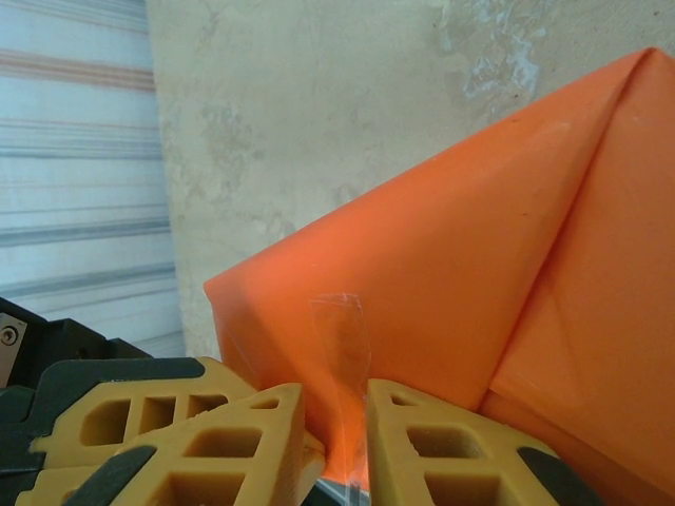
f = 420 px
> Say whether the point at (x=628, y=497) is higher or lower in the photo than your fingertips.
lower
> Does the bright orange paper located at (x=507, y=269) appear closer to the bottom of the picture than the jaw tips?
no
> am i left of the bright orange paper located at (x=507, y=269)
yes
